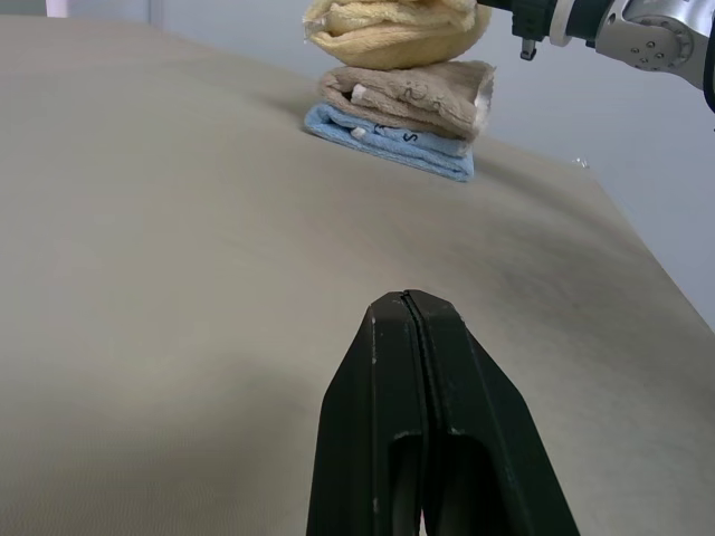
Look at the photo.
Can you see whether the beige folded cloth at pixel (x=408, y=91) or the point at (x=552, y=325) is farther from the camera?
Answer:
the beige folded cloth at pixel (x=408, y=91)
Can you see whether the point at (x=203, y=488) or the point at (x=183, y=350) is farther from the camera?
Answer:
the point at (x=183, y=350)
Can you see whether the blue folded cloth at pixel (x=384, y=140) or the point at (x=80, y=350) is farther from the camera?
Answer:
the blue folded cloth at pixel (x=384, y=140)
Can you see whether the point at (x=168, y=433) or the point at (x=508, y=204) is farther from the camera?
Answer:
the point at (x=508, y=204)
How far does the camera sit from the point at (x=572, y=233)?
Answer:
14.1in
How much is the distance from the beige folded cloth at pixel (x=408, y=91) to the point at (x=183, y=350)?
Answer:
11.4in
